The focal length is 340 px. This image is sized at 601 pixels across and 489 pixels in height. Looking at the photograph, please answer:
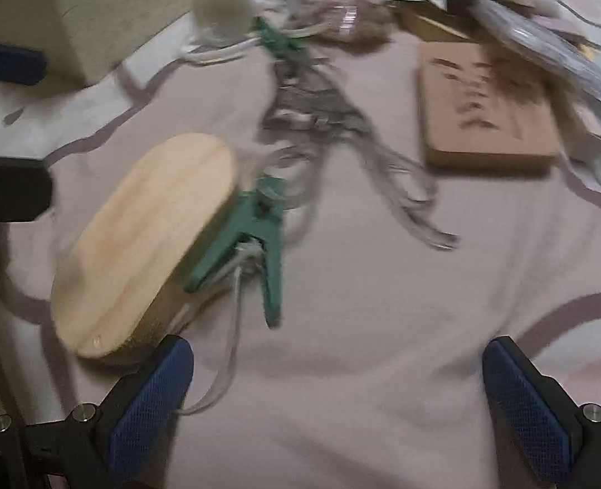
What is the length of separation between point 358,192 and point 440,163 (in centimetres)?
3.8

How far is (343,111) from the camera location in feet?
0.49

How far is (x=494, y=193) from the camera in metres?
0.12

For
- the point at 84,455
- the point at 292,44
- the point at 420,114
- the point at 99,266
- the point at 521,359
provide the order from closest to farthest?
1. the point at 84,455
2. the point at 521,359
3. the point at 99,266
4. the point at 420,114
5. the point at 292,44

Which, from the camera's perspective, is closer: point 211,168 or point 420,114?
point 211,168

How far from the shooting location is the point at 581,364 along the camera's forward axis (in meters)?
0.09

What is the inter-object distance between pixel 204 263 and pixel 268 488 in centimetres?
7.3

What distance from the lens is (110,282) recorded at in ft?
0.33

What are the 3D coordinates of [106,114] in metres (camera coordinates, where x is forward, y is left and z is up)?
(0.171, 0.118, 0.076)

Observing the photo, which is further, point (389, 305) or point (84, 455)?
point (389, 305)

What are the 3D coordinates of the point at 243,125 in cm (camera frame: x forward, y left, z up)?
(15.0, 2.7, 5.4)

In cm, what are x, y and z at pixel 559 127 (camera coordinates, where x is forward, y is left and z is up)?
(12.4, -12.3, 5.7)

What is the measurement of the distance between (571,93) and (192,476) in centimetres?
22.6

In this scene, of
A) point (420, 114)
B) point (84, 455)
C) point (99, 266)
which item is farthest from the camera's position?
point (420, 114)

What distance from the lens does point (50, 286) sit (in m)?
0.12

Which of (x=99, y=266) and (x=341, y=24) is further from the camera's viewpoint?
(x=341, y=24)

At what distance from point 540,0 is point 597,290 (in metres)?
0.25

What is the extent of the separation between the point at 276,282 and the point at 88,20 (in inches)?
8.25

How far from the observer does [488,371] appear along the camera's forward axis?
9.0 centimetres

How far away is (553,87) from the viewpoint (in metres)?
0.12

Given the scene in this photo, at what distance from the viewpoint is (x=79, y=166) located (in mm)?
151

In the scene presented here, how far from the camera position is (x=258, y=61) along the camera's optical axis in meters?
0.17

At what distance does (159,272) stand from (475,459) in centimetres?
11.4
